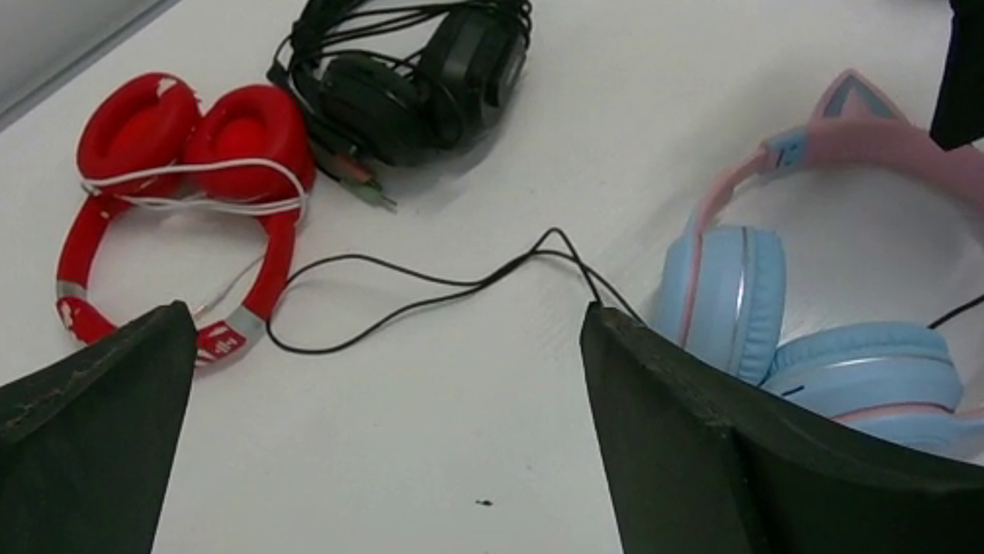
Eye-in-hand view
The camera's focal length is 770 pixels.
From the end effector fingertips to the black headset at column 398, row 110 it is 31 cm.
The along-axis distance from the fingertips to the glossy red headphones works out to 28 cm.
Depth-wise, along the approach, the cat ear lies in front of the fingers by 26 cm.
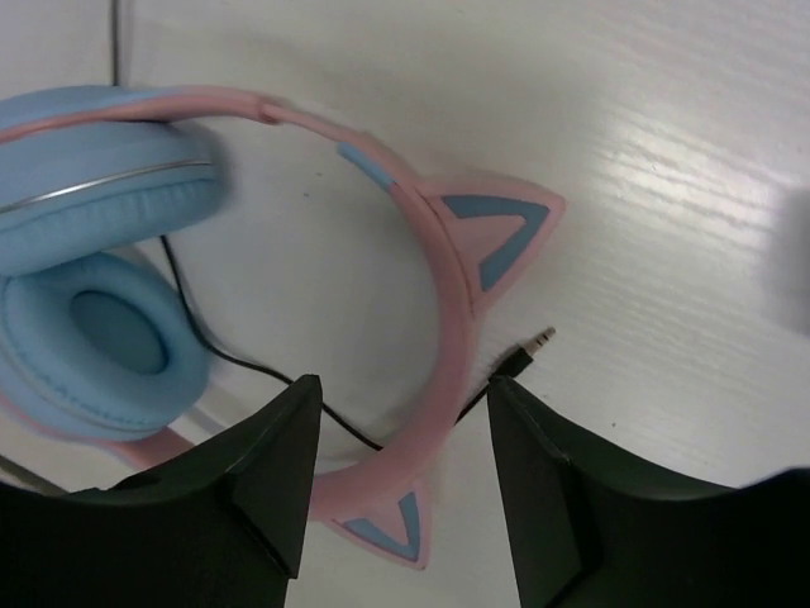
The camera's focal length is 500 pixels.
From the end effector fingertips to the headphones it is 13 cm.
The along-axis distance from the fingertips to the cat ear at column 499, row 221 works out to 6 cm.
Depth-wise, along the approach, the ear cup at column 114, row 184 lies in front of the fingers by 6 cm.
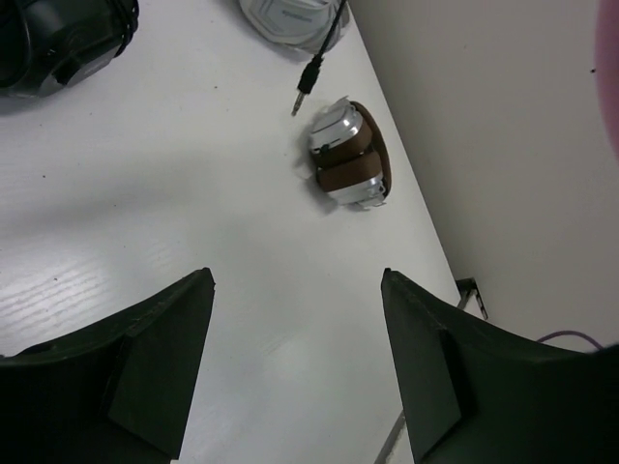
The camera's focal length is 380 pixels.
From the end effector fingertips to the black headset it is 18 cm.
